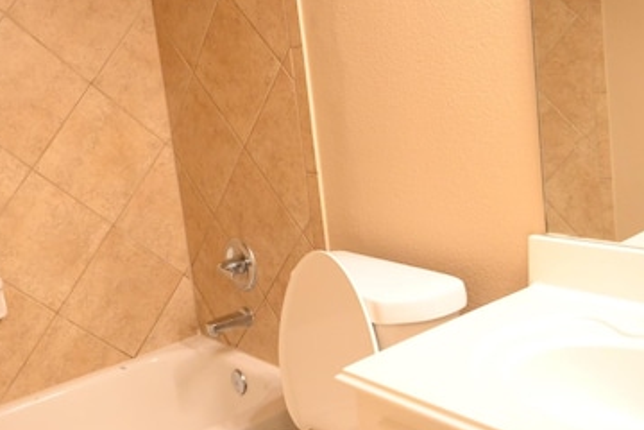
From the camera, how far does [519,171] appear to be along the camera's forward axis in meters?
1.35

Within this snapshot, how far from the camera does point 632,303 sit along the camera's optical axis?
1.21 m

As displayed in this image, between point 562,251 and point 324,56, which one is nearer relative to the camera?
point 562,251

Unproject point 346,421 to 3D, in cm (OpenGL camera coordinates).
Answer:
(5, -44, -155)

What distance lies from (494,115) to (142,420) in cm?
157

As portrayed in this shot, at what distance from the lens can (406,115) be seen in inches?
60.4

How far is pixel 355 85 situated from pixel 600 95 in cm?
58

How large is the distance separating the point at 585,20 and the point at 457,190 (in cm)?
41

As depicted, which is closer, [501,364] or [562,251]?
[501,364]

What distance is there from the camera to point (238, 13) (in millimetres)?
1918

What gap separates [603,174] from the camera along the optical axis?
1247 mm

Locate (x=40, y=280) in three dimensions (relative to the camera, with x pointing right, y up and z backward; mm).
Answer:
(-879, -203, -2175)

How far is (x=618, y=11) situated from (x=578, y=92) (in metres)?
0.14

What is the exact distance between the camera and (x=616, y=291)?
123 cm

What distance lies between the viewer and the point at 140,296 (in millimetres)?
2394

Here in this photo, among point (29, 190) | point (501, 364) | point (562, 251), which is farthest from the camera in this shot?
point (29, 190)

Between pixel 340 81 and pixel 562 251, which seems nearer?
pixel 562 251

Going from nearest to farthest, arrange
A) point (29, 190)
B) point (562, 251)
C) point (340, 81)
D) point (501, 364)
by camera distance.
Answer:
point (501, 364)
point (562, 251)
point (340, 81)
point (29, 190)

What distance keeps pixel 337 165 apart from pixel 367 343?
0.53 m

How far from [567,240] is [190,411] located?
1485 mm

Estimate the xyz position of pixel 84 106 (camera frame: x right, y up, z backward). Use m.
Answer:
(-0.76, 0.35, -2.22)

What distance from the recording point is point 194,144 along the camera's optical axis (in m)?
2.29

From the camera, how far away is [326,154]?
5.85 ft
